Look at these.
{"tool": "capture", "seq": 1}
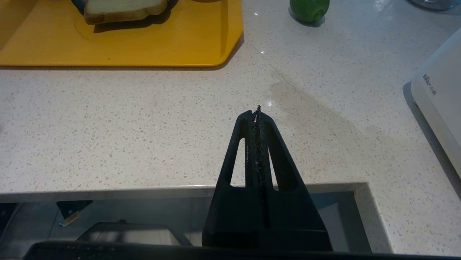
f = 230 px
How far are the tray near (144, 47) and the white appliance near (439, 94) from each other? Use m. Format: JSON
{"answer_m": 0.438}

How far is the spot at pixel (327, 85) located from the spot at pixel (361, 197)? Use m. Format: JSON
{"answer_m": 0.170}

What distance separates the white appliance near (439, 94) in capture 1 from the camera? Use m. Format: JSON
{"answer_m": 0.292}

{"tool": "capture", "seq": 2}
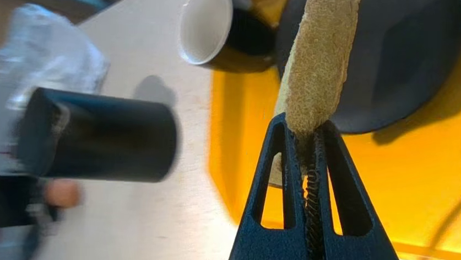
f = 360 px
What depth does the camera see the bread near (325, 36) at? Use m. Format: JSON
{"answer_m": 0.114}

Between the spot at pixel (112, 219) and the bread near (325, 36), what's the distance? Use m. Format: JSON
{"answer_m": 0.671}

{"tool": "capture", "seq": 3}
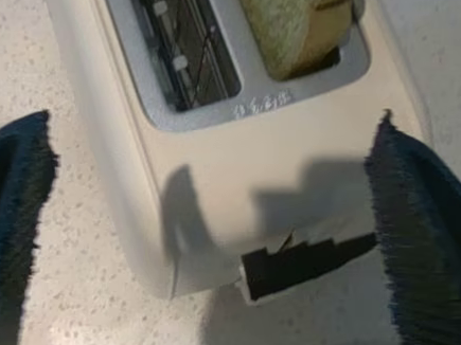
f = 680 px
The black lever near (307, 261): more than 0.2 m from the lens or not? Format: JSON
{"answer": true}

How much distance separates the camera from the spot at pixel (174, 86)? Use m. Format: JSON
{"answer_m": 0.268}

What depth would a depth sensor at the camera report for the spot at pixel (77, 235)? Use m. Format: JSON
{"answer_m": 0.408}

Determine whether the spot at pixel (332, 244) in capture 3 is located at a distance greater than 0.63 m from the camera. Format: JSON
{"answer": false}

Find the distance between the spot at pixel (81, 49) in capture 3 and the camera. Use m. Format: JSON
{"answer_m": 0.272}

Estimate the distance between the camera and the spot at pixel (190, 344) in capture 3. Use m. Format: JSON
{"answer_m": 0.404}

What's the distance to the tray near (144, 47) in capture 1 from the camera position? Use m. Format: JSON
{"answer_m": 0.389}

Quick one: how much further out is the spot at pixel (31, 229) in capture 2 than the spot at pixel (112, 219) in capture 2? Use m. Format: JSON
{"answer_m": 0.327}

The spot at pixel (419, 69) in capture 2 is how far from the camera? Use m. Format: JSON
{"answer_m": 0.295}

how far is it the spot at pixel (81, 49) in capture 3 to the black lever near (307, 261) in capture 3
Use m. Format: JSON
{"answer_m": 0.126}

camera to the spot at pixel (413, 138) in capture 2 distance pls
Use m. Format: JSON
{"answer_m": 0.307}

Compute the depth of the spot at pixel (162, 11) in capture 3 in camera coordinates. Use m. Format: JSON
{"answer_m": 0.277}

